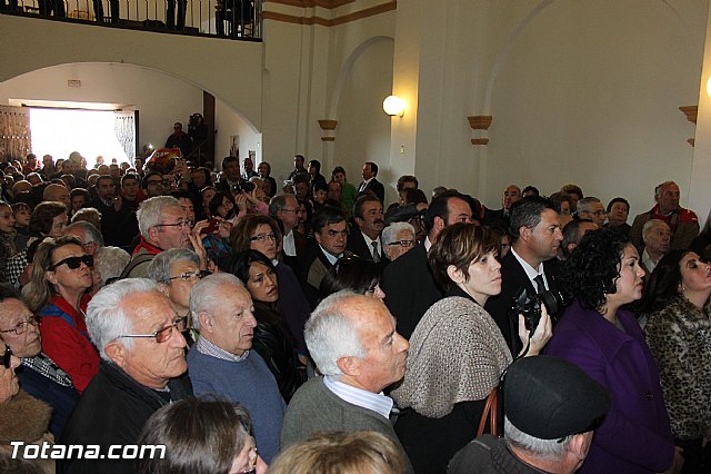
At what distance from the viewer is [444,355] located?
2.16m

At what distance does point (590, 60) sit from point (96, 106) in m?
13.2

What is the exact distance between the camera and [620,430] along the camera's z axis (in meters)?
2.22

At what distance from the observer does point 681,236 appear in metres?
5.87

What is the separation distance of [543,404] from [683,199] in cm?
624

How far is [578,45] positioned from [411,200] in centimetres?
324

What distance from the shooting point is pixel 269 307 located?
10.5 ft

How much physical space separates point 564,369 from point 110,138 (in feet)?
58.7

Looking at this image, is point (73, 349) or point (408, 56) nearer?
point (73, 349)

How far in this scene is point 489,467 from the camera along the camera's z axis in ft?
5.32

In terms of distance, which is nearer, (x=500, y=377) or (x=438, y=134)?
(x=500, y=377)

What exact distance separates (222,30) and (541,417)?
11870 mm

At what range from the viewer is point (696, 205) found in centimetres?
604

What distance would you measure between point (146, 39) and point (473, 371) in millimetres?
10604

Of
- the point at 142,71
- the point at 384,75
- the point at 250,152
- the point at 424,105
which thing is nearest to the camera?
the point at 424,105

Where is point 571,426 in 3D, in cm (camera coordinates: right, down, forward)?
(52, 45, 158)

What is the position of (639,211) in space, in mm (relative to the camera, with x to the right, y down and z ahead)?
(3261, -287, 7594)

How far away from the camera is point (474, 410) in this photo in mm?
2160

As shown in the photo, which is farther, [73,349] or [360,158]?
[360,158]

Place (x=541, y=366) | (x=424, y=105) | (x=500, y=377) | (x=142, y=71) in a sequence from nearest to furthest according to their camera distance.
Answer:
(x=541, y=366), (x=500, y=377), (x=424, y=105), (x=142, y=71)

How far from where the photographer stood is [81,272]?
327 cm

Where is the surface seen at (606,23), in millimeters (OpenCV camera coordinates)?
(2956, -2511, 7801)

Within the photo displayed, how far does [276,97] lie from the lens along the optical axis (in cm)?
1231
